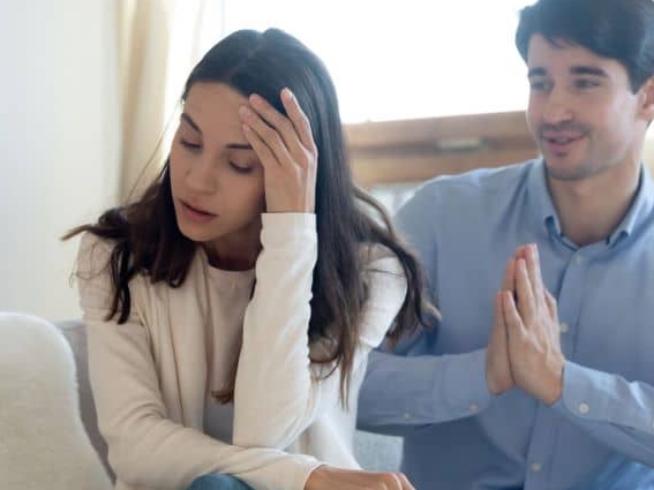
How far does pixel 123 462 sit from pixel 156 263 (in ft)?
0.78

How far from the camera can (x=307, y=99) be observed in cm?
173

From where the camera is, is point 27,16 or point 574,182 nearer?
point 574,182

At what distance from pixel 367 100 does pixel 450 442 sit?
2048 millimetres

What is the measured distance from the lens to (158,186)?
1.80 metres

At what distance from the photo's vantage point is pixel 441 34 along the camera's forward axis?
12.3ft

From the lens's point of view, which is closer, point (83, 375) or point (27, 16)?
point (83, 375)

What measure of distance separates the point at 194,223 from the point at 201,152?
0.26 feet

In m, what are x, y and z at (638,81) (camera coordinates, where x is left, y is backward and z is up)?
(-0.42, -1.99, 0.22)

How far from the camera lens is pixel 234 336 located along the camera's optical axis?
179cm

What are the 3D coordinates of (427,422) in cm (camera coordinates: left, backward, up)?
(-12, -185, -22)

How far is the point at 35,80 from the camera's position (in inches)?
159

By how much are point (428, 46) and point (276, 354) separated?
2235mm

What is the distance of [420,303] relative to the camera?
6.16ft

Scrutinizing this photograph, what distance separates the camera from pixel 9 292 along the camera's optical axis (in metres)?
3.99

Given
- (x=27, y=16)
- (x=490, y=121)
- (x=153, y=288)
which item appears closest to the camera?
(x=153, y=288)

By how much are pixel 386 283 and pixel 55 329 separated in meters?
0.50

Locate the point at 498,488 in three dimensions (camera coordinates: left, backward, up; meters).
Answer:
(-0.22, -1.91, -0.31)

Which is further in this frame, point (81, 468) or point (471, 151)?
point (471, 151)

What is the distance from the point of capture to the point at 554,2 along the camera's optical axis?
1.94 metres

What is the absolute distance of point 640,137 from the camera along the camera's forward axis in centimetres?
203

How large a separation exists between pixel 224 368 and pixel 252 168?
9.9 inches

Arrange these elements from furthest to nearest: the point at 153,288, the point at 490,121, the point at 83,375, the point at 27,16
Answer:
the point at 27,16, the point at 490,121, the point at 83,375, the point at 153,288
